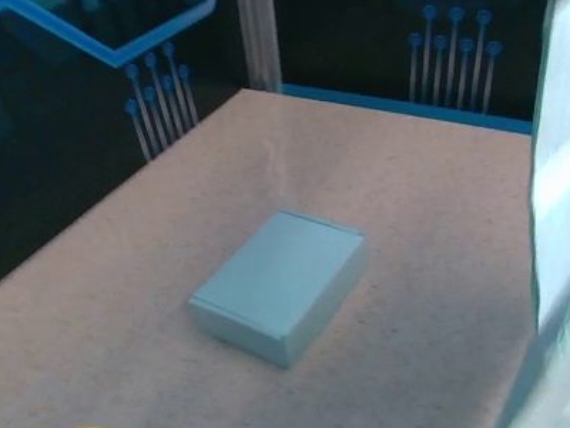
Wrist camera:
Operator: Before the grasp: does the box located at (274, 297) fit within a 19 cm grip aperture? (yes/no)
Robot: yes
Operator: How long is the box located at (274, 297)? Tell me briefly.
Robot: I'd put the box located at (274, 297) at 15.6 cm.
